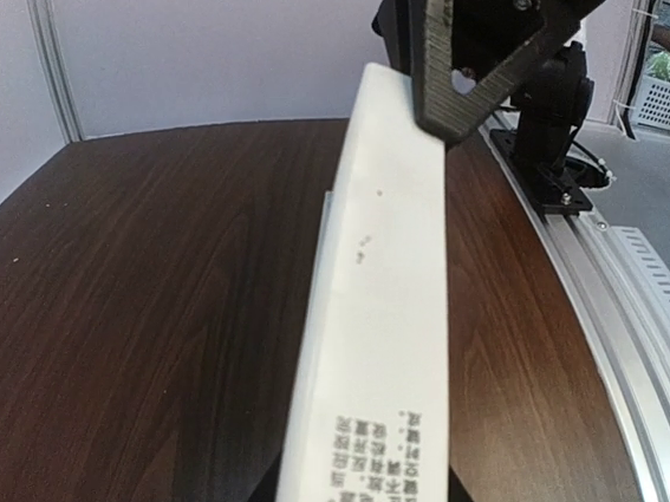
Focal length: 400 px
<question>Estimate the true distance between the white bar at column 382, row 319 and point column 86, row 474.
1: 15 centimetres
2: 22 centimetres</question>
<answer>2</answer>
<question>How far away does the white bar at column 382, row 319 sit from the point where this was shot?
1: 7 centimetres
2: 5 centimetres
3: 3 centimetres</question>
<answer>1</answer>
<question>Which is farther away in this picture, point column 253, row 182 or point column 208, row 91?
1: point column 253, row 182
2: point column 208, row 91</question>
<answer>2</answer>
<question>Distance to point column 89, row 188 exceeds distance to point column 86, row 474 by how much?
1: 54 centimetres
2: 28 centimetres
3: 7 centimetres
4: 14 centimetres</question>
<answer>2</answer>
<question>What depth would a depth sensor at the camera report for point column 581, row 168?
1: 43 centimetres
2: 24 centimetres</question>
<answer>1</answer>
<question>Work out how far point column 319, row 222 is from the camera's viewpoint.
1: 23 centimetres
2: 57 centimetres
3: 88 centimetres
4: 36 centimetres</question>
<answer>4</answer>
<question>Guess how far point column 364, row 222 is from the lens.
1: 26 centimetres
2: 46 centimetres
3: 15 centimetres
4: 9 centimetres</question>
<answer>4</answer>
